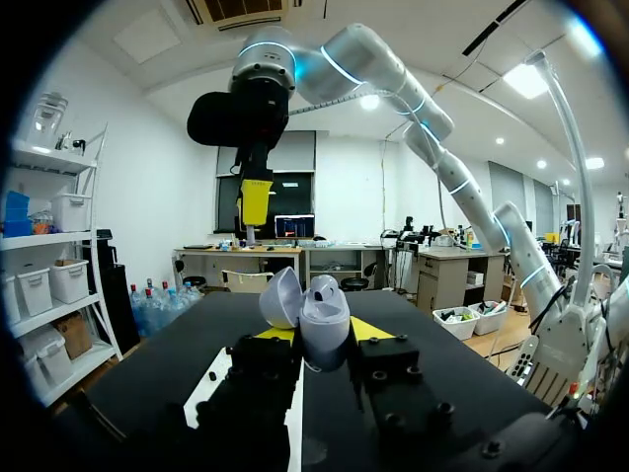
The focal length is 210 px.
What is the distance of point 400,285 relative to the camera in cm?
262.3

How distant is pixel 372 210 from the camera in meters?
3.014

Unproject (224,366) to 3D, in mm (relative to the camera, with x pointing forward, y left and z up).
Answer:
(275, 153, -217)

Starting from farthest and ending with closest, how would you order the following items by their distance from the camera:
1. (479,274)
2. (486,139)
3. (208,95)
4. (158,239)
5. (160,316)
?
(486,139) → (158,239) → (479,274) → (160,316) → (208,95)

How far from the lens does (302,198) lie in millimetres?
3129

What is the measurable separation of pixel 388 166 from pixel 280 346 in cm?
334.0

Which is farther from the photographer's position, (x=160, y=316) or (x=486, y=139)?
(x=486, y=139)

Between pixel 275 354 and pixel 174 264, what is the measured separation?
2890 mm

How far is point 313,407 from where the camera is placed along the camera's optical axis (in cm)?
20.6

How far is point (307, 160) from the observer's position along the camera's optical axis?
3.031 m

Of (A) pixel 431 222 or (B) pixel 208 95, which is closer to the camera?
(B) pixel 208 95

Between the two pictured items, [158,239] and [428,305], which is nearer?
[428,305]

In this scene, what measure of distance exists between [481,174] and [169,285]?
5361 mm

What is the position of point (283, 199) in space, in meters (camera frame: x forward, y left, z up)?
(3.142, 0.471, 0.553)

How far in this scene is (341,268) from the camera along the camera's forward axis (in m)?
2.755

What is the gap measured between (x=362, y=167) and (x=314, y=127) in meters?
0.955

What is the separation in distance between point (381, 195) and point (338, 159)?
0.855m

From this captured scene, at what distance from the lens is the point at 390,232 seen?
95.58 inches

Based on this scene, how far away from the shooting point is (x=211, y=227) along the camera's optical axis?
10.078 ft

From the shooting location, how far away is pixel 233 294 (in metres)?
0.683

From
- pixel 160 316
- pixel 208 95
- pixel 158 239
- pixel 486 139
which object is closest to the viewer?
pixel 208 95

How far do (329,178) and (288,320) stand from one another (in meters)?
3.070

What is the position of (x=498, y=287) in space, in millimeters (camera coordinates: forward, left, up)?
(1518, -1950, -545)
